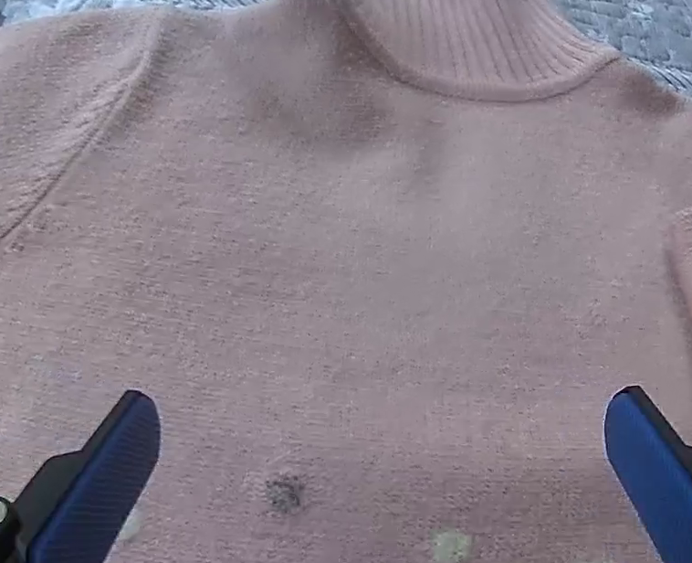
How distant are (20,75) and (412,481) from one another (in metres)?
0.245

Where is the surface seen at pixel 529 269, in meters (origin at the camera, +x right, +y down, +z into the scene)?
(0.075, -0.004, 0.220)

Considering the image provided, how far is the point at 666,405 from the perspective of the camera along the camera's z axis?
0.196 meters

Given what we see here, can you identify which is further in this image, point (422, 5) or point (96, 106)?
point (422, 5)

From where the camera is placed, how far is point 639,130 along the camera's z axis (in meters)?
0.258

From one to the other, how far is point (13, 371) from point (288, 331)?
0.101 meters

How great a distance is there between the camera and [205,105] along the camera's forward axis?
23.6 cm

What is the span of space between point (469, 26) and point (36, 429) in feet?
0.923

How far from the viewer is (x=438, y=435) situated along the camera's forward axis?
0.185 m

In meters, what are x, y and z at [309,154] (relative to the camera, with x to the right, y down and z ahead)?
(-0.016, -0.054, 0.234)

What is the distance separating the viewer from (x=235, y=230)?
21.1cm

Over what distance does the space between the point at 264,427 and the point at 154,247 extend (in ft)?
0.257

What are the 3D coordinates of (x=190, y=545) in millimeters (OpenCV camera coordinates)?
(-49, 83, 157)

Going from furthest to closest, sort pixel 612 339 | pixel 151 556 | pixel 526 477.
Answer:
pixel 612 339 > pixel 526 477 > pixel 151 556

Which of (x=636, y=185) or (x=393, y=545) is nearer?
(x=393, y=545)

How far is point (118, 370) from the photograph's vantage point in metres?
0.178

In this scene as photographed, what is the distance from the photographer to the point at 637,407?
3.94 inches

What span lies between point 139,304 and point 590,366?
0.170 metres

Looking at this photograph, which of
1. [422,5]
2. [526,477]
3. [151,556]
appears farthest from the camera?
[422,5]

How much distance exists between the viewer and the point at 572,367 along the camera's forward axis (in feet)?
0.659

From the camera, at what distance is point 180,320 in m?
0.192

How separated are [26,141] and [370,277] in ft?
0.528
